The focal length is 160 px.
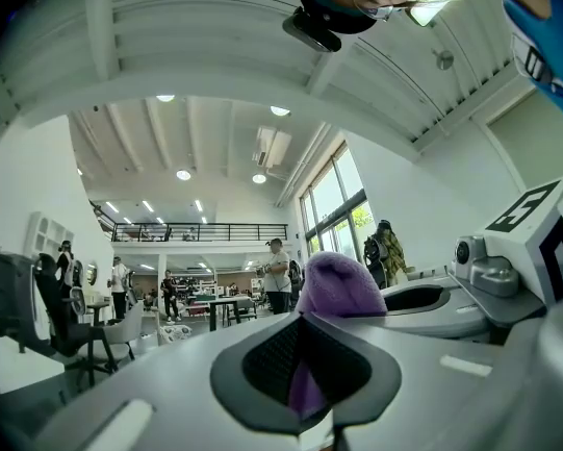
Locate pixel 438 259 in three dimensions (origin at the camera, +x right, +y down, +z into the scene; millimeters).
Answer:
(2337, 496, 1647)

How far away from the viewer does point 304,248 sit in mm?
6211

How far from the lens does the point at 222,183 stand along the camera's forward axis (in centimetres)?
719.3

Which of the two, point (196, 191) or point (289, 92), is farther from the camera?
point (196, 191)

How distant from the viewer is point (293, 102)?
1264mm

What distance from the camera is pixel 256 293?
268.53 inches

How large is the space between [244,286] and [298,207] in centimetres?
437.5

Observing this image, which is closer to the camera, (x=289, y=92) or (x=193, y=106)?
(x=289, y=92)

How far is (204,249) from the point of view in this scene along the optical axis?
5.956 meters

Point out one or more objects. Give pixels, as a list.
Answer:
- cloth (338, 285)

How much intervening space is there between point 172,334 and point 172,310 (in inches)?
152.60

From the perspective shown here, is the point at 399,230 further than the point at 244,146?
No

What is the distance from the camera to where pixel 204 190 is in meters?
6.902

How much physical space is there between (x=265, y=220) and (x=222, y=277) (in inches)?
130.48

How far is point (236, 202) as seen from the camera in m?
7.187

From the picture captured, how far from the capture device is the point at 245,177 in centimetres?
732.2

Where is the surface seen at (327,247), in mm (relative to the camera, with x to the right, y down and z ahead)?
(1544, 739, 5124)

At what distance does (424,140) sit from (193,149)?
7.016 meters
